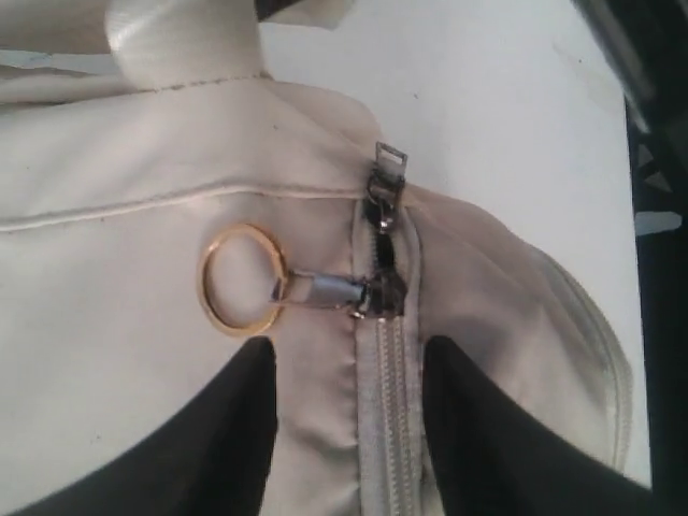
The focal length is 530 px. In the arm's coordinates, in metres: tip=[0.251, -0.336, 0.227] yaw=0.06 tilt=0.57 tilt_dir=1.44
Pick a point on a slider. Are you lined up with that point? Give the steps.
Slider: at (382, 296)
Going straight down, the gripper lands at: (341, 371)
Error right in the picture ≈ 0.010 m
Error up in the picture ≈ 0.019 m
Picture right, in the arm's axes = (cos(yaw), sin(yaw)) = (cos(0.06), sin(0.06)) = (0.998, 0.060)
Picture up, in the arm's axes = (-sin(yaw), cos(yaw)) = (-0.060, 0.998)
Move = error right × picture right + error up × picture up = 0.010 × (0.998, 0.060) + 0.019 × (-0.060, 0.998) = (0.009, 0.020) m
Goal = tip + move = (0.251, -0.336) + (0.009, 0.020) = (0.260, -0.316) m
Length of the move = √(0.009² + 0.020²) = 0.022 m
Lined up (within 0.02 m)? 0.022 ≥ 0.02, so no
